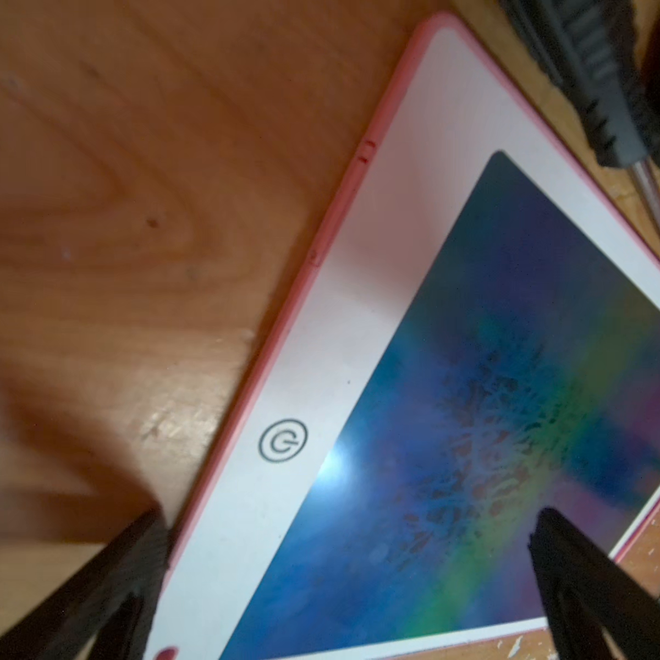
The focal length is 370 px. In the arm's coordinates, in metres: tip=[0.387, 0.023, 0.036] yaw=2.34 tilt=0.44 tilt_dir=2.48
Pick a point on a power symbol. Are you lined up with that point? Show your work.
Power symbol: pixel (284, 439)
Going straight down, the gripper lands at: (325, 486)
Gap right in the picture ≈ -0.011 m
Gap up in the picture ≈ 0.020 m
Picture right, in the arm's axes = (cos(yaw), sin(yaw)) = (cos(2.34), sin(2.34)) = (-0.696, 0.718)
Picture up, in the arm's axes = (-sin(yaw), cos(yaw)) = (-0.718, -0.696)
Move = gap right × picture right + gap up × picture up = -0.011 × (-0.696, 0.718) + 0.020 × (-0.718, -0.696) = (-0.007, -0.022) m
Target = tip + move = (0.387, 0.023) + (-0.007, -0.022) = (0.380, 0.001) m
Distance to move = √((-0.007)² + (-0.022)²) = 0.023 m
Lined up (within 0.02 m)? 0.023 ≥ 0.02, so no
